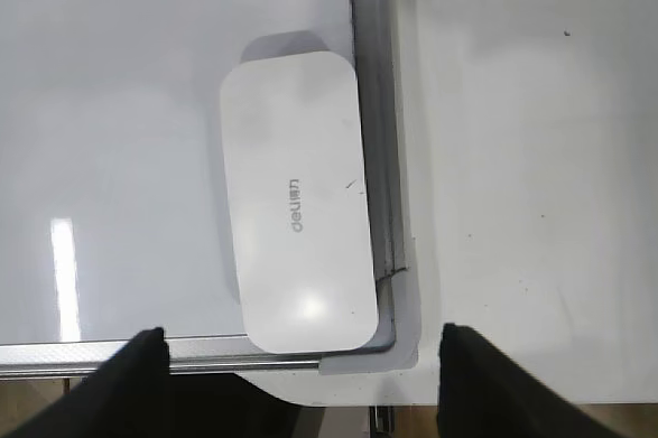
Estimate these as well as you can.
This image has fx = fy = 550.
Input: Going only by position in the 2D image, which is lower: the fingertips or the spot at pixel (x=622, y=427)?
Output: the spot at pixel (x=622, y=427)
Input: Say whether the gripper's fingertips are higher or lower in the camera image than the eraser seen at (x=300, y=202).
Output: lower
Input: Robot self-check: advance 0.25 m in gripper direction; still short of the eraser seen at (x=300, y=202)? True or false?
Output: false
